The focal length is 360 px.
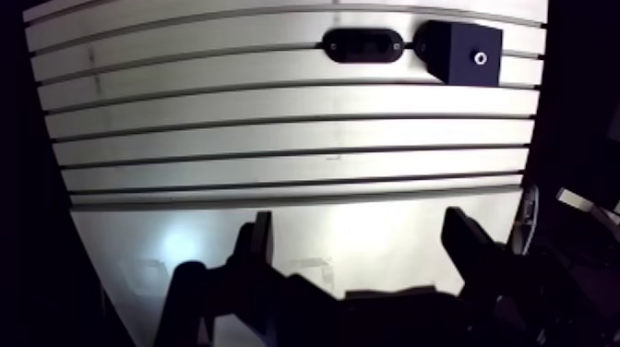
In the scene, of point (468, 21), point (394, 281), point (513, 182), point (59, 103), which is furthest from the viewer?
point (394, 281)

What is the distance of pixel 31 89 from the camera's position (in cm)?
44.1

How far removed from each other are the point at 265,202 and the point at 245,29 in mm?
252

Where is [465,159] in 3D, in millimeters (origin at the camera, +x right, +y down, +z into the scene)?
(264, -28, 509)

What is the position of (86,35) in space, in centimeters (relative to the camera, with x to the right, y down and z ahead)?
(-30.0, -20.2, 41.0)

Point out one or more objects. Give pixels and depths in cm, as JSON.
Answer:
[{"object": "dark blue block", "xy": [460, 53], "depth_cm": 36.6}, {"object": "low black holder", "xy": [363, 43], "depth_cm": 41.5}, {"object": "aluminium table", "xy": [276, 138], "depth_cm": 49.2}]

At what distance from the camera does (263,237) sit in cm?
14.0

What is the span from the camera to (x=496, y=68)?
1.224 feet

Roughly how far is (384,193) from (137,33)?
1.411 feet

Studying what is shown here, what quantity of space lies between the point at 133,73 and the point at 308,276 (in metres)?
0.43

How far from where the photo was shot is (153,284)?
0.61m

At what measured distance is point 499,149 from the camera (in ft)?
1.65

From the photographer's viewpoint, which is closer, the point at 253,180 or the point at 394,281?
the point at 253,180

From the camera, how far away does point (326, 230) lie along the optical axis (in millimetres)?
554

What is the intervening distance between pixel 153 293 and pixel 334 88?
0.50 m

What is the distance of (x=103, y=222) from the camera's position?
54.4 centimetres

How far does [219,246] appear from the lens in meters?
0.56

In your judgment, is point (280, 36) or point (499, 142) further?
point (499, 142)
